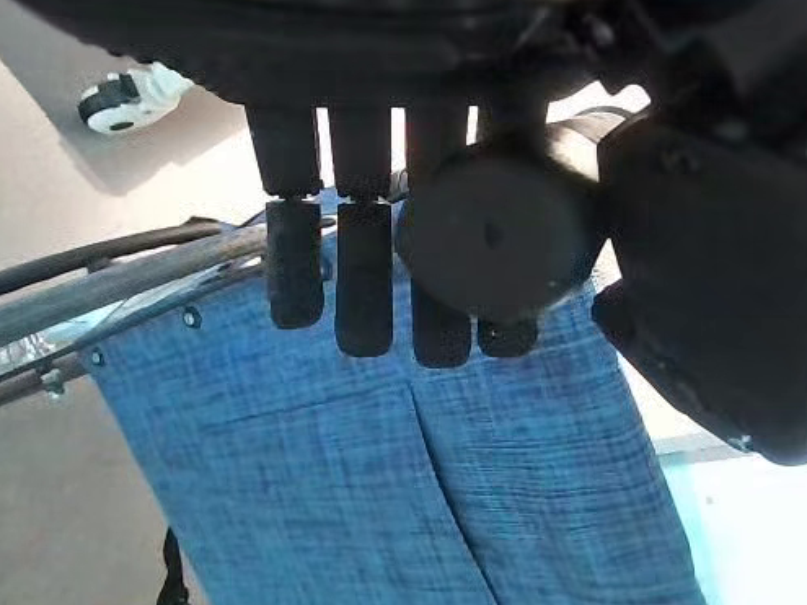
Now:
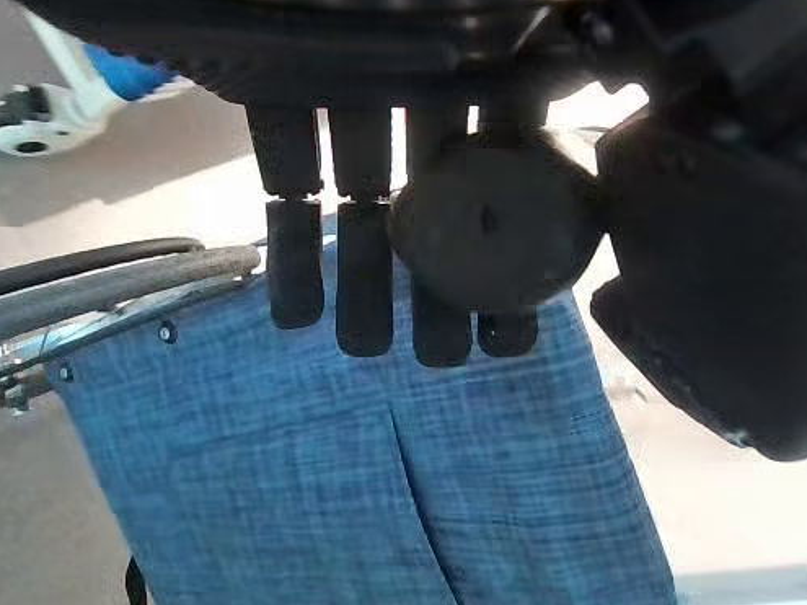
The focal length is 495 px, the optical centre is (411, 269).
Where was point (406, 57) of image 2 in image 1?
on the gripper
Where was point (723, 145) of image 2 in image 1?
on the gripper
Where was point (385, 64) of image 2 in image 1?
on the gripper
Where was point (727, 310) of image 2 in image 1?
on the gripper
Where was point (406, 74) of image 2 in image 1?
on the gripper
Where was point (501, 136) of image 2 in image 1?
on the gripper
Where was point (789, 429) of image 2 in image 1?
on the gripper
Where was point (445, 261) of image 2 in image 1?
on the gripper
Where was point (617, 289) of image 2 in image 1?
on the gripper
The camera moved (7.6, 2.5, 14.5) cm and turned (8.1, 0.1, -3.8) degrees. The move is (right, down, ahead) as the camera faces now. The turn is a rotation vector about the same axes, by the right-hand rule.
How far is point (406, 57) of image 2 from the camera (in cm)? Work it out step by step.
In image 1: it moves with the camera, so can't triangulate
Estimated depth ≈ 6.2 cm
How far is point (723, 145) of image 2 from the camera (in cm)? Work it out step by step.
In image 1: it moves with the camera, so can't triangulate
Estimated depth ≈ 5.2 cm
